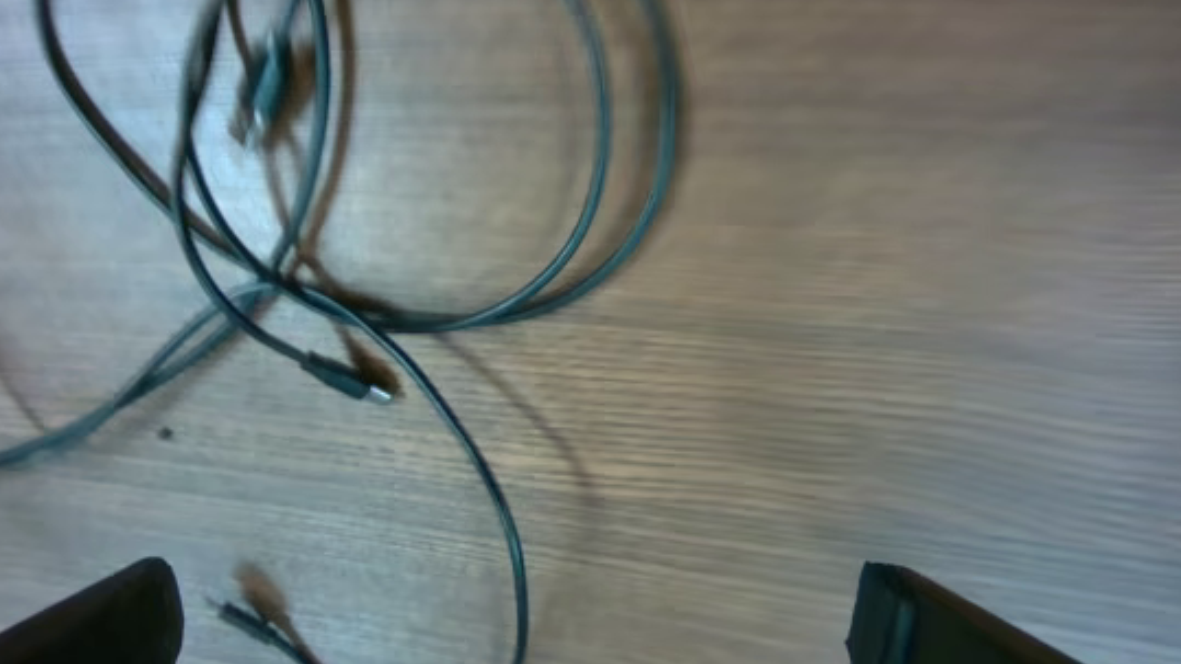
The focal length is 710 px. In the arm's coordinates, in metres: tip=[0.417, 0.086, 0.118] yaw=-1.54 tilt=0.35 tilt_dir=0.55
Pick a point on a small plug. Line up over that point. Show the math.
Small plug: pixel (331, 373)
Spot straight below the gripper: (602, 399)
Offset right in the picture: about -0.089 m
Offset up in the picture: about 0.005 m
Picture right, in the arm's axes = (cos(yaw), sin(yaw)) = (cos(-1.54), sin(-1.54)) = (0.031, -1.000)
Picture up, in the arm's axes = (-sin(yaw), cos(yaw)) = (1.000, 0.031)
Move = offset right * picture right + offset up * picture up = -0.089 * (0.031, -1.000) + 0.005 * (1.000, 0.031) = (0.002, 0.089) m
Goal = tip + move = (0.417, 0.086) + (0.002, 0.089) = (0.419, 0.175) m
Distance to move = sqrt(0.002^2 + 0.089^2) = 0.089 m
Already lined up (within 0.02 m)? 0.089 >= 0.02, so no
